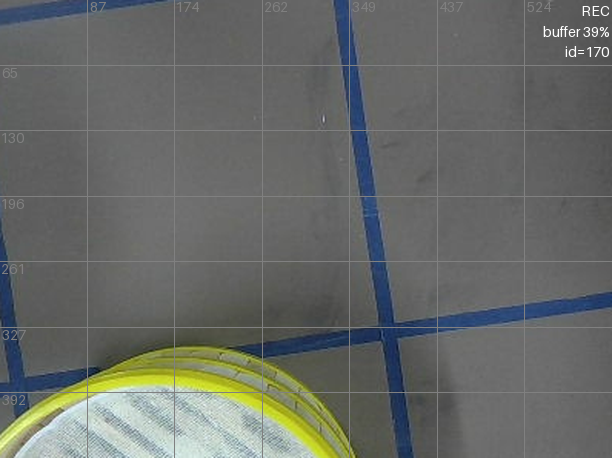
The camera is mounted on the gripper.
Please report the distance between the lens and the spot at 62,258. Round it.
47 cm, roughly.
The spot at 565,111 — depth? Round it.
46 cm, roughly.
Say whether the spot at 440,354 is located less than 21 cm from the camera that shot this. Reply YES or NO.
NO
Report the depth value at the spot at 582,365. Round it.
Around 46 cm.
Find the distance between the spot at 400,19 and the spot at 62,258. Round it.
~27 cm
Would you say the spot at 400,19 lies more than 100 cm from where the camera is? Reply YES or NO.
NO
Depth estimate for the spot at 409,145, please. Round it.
Its depth is about 46 cm.
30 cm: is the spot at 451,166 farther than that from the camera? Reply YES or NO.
YES
